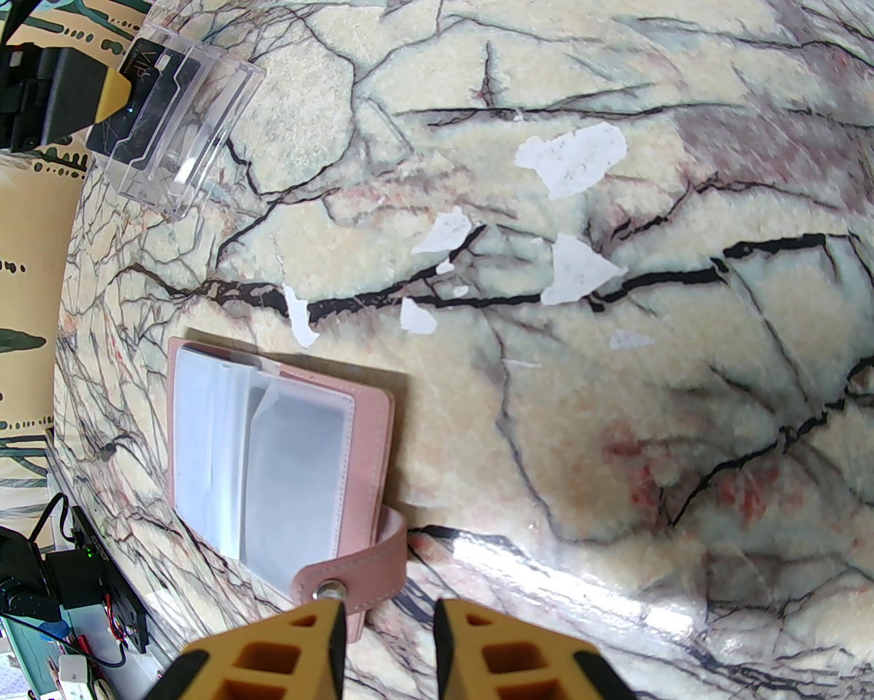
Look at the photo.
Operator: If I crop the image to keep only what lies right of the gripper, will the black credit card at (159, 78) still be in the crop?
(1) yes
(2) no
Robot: (2)
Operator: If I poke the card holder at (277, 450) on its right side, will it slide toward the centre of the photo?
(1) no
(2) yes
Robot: (1)
